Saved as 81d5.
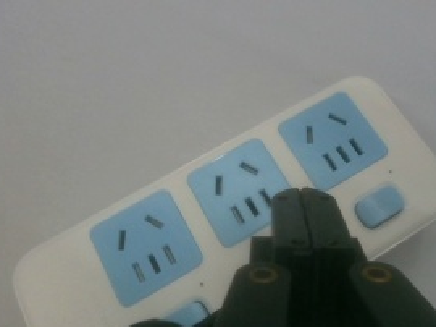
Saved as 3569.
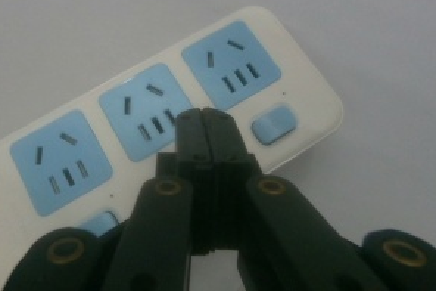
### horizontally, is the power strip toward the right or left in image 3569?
left

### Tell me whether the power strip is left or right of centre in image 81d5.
left

